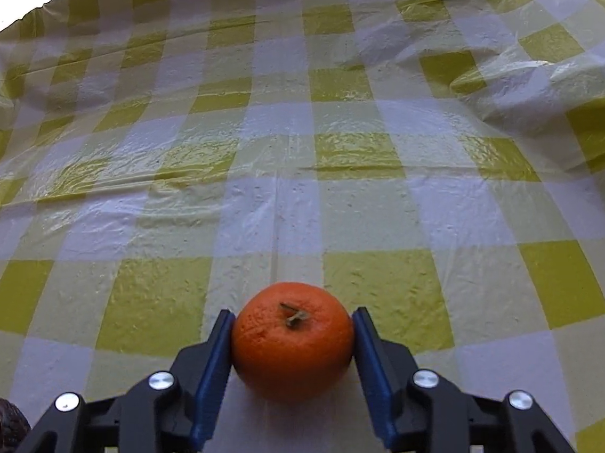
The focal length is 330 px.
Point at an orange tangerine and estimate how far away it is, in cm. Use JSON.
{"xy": [293, 340], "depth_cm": 9.8}
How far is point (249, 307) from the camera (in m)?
0.110
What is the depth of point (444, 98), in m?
0.262
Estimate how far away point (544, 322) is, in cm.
12.7
